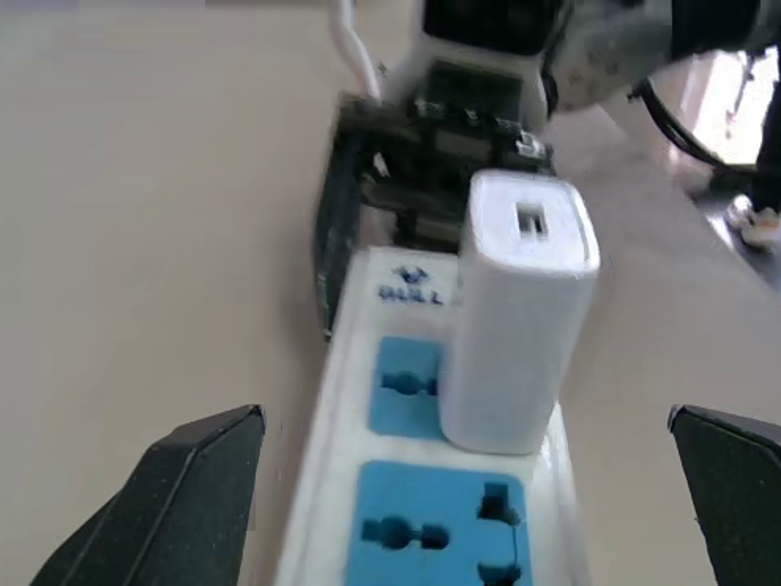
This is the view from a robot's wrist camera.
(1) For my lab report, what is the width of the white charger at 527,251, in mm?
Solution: 24 millimeters
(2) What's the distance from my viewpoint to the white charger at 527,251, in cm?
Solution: 11.0 centimeters
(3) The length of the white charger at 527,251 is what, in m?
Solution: 0.058 meters
